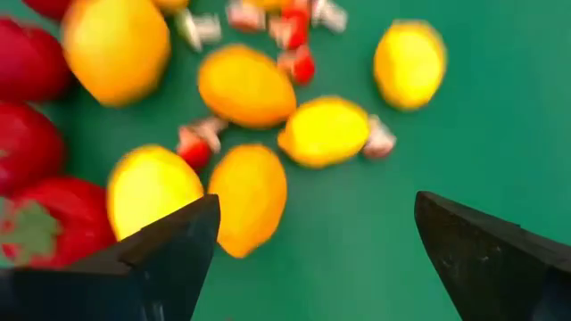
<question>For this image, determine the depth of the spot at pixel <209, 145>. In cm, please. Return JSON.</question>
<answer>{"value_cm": 24.7}</answer>
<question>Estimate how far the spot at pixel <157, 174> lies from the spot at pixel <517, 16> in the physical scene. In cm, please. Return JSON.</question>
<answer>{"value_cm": 39.4}</answer>
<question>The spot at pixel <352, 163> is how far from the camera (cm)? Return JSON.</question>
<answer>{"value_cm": 27.2}</answer>
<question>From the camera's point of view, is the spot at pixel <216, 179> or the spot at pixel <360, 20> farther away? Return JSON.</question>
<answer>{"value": "spot at pixel <360, 20>"}</answer>
